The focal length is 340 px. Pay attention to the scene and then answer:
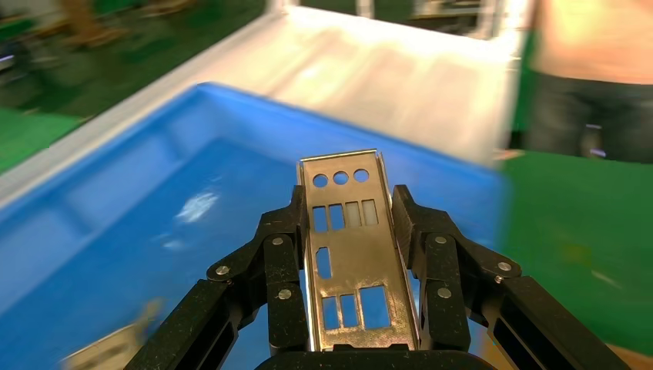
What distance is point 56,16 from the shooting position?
277.9cm

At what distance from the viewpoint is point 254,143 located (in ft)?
1.371

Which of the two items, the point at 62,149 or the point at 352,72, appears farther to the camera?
the point at 352,72

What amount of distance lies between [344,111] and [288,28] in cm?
31.9

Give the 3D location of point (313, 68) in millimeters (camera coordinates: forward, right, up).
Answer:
(589, -25, 211)

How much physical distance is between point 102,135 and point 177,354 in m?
0.466

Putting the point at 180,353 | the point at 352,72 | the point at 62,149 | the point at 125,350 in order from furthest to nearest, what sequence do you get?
1. the point at 352,72
2. the point at 62,149
3. the point at 125,350
4. the point at 180,353

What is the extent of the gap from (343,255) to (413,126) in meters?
0.360

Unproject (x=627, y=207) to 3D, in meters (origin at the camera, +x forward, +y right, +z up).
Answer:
(0.645, 0.584, -0.036)

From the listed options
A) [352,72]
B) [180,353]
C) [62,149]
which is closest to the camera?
[180,353]

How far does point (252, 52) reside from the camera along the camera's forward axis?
62.8 cm

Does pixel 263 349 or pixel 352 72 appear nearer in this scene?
pixel 263 349

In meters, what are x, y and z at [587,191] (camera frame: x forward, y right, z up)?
(0.686, 0.539, -0.005)

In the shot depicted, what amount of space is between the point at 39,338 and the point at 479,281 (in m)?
0.333

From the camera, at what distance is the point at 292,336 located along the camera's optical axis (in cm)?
8.2

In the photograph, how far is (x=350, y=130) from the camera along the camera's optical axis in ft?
1.136

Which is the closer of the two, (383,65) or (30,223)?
(30,223)

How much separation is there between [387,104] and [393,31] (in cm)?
25.7

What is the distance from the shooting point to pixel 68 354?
25.7 cm

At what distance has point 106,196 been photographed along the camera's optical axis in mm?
333

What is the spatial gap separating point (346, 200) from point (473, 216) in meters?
0.193

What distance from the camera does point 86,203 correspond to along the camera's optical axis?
0.318 metres

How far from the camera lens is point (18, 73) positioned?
2.577 metres
